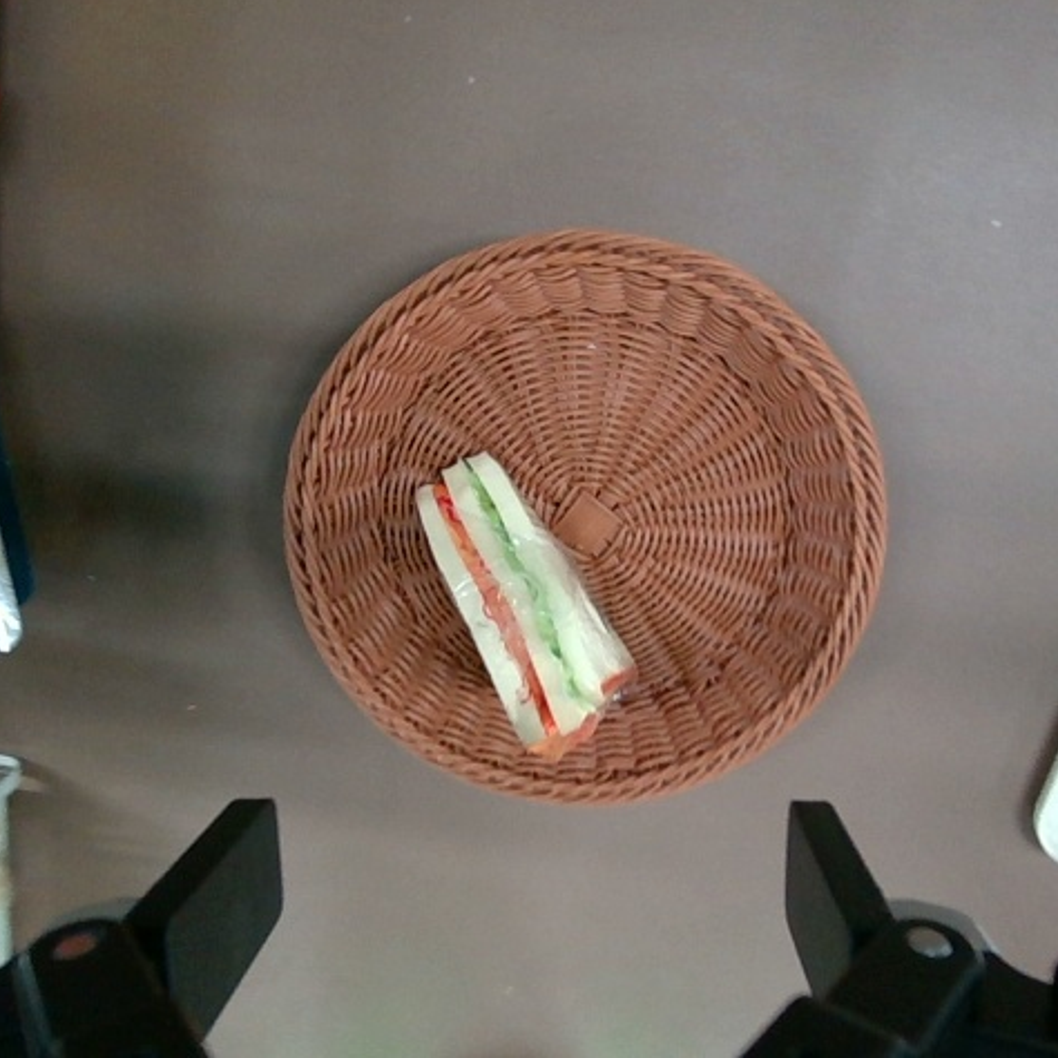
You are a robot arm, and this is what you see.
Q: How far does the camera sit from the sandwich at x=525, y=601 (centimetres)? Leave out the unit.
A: 40.1
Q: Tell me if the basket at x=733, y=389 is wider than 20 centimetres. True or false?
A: True.
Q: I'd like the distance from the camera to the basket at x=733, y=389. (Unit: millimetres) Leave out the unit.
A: 445
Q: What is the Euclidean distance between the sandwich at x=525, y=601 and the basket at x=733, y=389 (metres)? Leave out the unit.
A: 0.154
